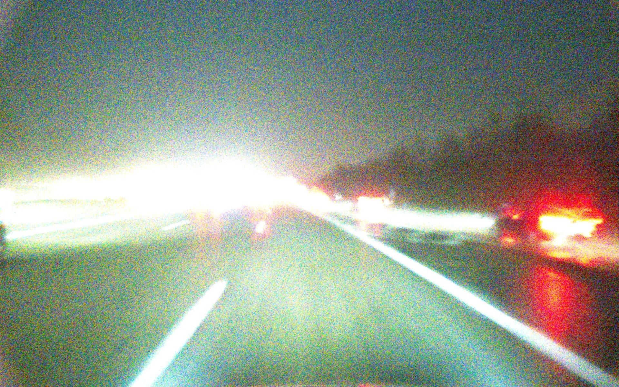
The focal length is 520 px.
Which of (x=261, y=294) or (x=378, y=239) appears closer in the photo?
(x=261, y=294)

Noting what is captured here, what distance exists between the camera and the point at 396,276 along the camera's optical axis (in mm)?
9779

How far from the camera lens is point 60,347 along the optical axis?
5165 mm

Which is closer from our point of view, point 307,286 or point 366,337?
point 366,337

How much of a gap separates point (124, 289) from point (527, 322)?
230 inches

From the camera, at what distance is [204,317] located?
6.54 meters

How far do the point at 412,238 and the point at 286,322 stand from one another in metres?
13.3

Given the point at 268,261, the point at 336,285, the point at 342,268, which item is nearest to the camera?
the point at 336,285

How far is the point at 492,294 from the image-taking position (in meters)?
7.40

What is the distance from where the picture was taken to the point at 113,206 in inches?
1221

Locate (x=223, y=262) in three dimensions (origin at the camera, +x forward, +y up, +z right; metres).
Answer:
(11.40, -1.50, -1.99)

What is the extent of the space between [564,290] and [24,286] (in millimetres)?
8668

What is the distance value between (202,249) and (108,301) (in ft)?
20.3

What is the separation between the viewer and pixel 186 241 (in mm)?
15639

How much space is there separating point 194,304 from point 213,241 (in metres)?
8.54

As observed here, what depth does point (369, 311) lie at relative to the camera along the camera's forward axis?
6.80 metres

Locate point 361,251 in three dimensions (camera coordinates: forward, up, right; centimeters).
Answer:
(1388, -155, 125)

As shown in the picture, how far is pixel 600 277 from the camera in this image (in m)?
9.84

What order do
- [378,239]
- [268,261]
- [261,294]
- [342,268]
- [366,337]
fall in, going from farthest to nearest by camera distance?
1. [378,239]
2. [268,261]
3. [342,268]
4. [261,294]
5. [366,337]

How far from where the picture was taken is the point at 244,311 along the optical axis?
6819mm

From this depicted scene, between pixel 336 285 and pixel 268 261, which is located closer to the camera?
pixel 336 285

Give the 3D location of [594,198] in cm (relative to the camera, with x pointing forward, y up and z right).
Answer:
(3606, -52, 1937)

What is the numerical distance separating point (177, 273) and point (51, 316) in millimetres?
3555
